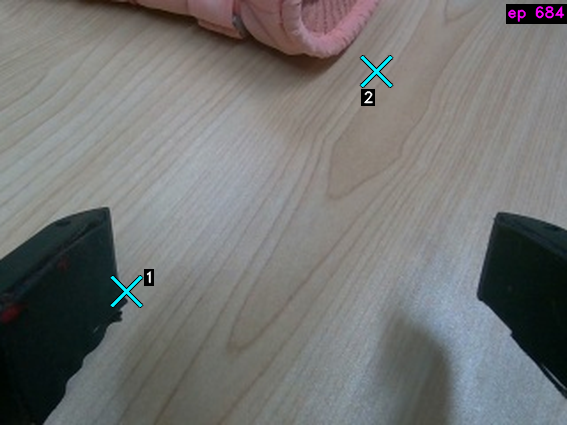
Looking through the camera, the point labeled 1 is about eleven centimetres away.
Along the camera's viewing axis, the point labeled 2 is seventeen centimetres out.
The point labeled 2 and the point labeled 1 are thirteen centimetres apart.
